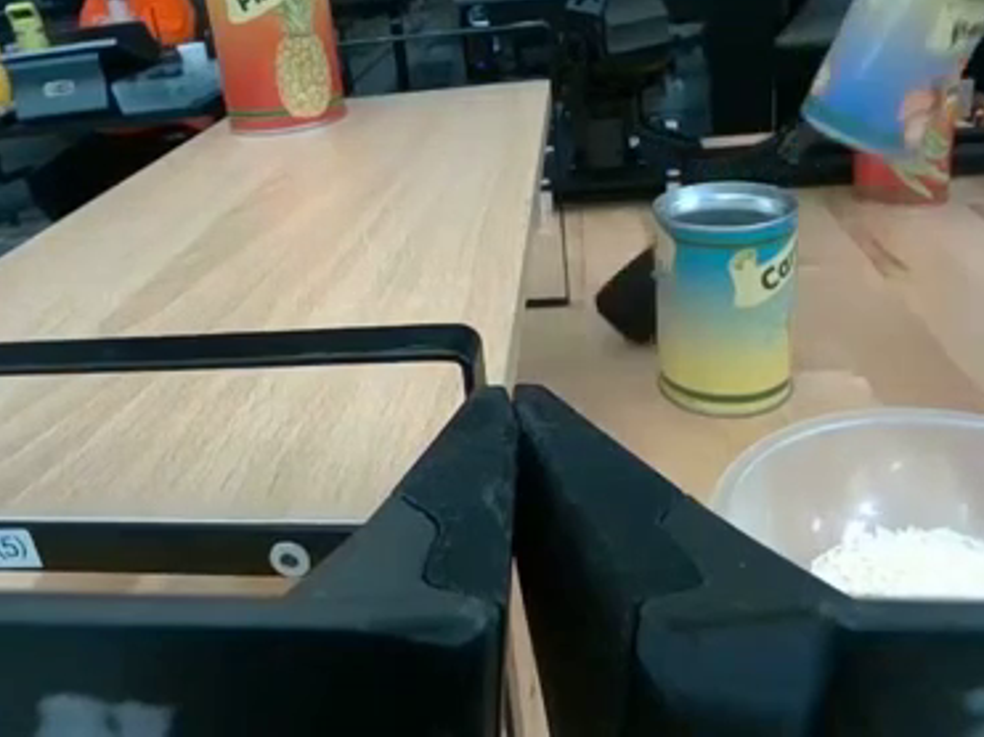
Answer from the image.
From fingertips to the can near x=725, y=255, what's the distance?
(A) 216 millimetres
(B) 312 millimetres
B
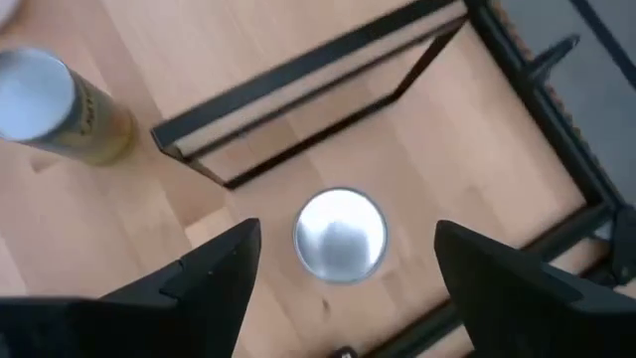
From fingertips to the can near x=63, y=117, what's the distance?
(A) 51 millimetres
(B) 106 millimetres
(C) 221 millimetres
C
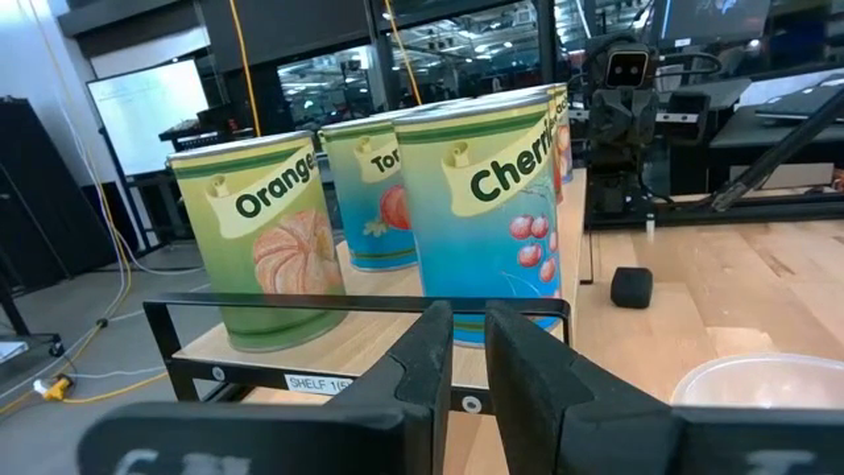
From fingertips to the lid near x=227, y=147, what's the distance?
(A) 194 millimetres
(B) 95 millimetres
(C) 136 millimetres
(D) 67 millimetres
C
